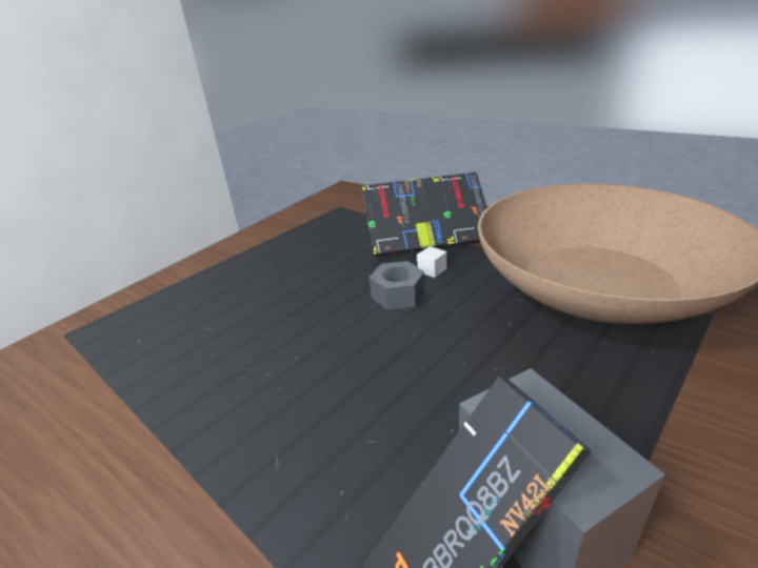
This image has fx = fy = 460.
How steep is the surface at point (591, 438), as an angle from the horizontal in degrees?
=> 0
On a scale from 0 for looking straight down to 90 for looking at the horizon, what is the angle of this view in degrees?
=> 58
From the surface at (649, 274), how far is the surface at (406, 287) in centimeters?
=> 19.5
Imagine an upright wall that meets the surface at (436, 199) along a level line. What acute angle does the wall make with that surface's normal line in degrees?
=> 38
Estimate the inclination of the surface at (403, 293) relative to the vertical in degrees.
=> 0
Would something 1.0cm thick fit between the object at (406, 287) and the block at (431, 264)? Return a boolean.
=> True
